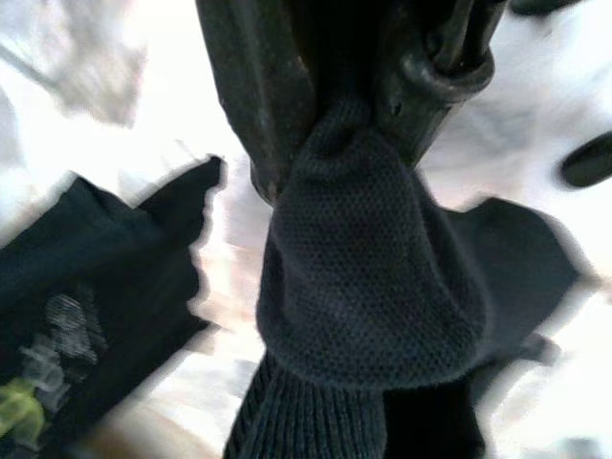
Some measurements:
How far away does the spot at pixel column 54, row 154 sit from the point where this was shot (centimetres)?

91.9 centimetres from the camera.

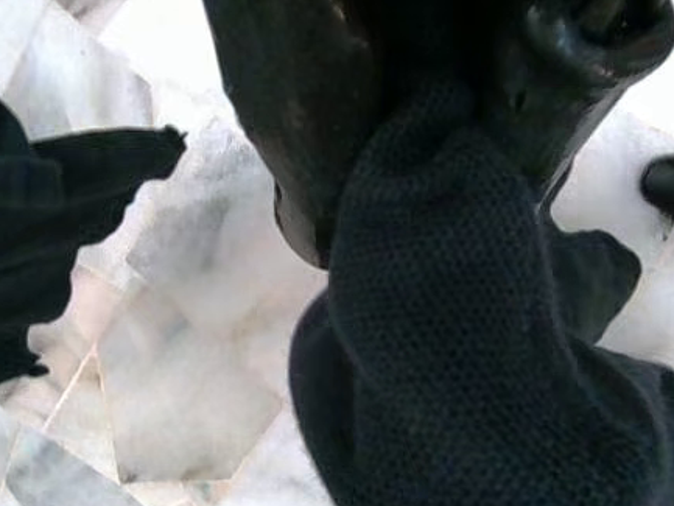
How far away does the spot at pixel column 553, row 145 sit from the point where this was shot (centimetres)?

6.7 centimetres from the camera.

